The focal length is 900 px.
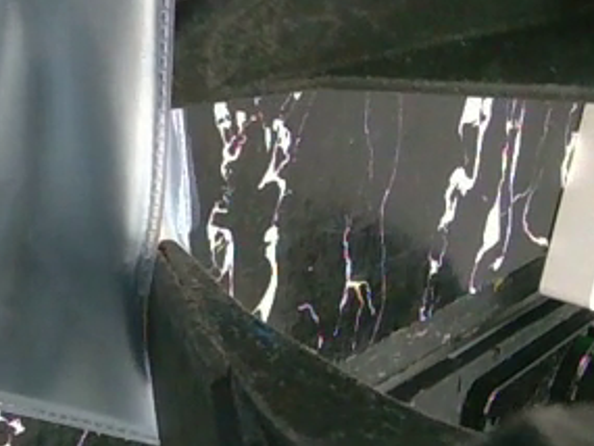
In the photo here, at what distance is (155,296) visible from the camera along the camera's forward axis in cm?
13.0

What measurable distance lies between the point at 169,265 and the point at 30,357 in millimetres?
31

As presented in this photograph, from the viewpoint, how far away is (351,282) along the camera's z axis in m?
0.31

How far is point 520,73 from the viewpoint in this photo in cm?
14.1

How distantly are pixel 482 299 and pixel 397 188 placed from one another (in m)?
0.10

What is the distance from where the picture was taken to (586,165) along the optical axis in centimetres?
43.8

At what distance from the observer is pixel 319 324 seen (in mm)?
298

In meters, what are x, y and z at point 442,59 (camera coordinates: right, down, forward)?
(0.021, -0.024, 0.141)

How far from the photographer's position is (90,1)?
113mm

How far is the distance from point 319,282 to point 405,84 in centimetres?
15.7

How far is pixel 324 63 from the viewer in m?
0.14

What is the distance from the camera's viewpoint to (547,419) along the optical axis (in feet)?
0.13

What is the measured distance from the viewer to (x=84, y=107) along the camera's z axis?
12.0 centimetres

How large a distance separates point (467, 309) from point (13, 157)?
289 millimetres

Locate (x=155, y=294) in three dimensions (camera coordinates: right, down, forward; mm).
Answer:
(-20, 10, 130)

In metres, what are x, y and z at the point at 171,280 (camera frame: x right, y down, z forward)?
(-0.017, 0.008, 0.122)

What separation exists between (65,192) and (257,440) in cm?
6.4
